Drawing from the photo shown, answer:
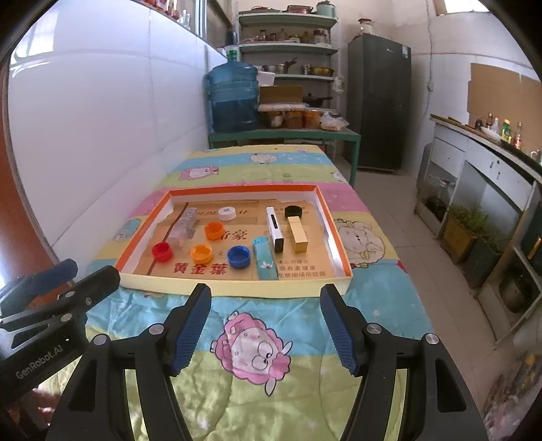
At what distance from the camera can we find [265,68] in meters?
1.59

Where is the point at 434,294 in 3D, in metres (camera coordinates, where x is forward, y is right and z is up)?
(0.764, 0.835, -0.311)

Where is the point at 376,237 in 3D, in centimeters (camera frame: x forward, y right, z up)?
(30.9, 18.0, -0.9)

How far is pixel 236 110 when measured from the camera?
958 millimetres

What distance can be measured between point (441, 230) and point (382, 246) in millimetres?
1168

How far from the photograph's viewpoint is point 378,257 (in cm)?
27.4

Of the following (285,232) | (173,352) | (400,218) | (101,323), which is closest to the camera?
(173,352)

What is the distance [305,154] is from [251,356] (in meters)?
0.63

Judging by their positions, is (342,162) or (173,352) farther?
(342,162)

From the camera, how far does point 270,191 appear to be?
395 millimetres

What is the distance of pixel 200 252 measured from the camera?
283mm

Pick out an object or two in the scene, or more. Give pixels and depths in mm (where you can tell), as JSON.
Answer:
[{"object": "dark fridge", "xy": [378, 105], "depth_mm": 1523}, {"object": "cartoon quilt", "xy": [250, 349], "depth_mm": 181}, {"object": "black cap", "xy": [293, 211]}, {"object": "counter", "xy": [480, 163]}, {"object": "gold lighter", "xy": [297, 233], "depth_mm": 291}, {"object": "white lighter", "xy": [274, 229], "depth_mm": 288}]

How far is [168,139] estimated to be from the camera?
0.57m

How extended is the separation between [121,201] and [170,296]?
0.931 ft

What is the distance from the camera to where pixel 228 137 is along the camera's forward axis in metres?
0.99

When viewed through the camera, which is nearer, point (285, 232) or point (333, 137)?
point (285, 232)

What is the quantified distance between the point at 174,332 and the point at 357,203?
1.336 feet

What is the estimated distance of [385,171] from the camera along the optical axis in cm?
197.7
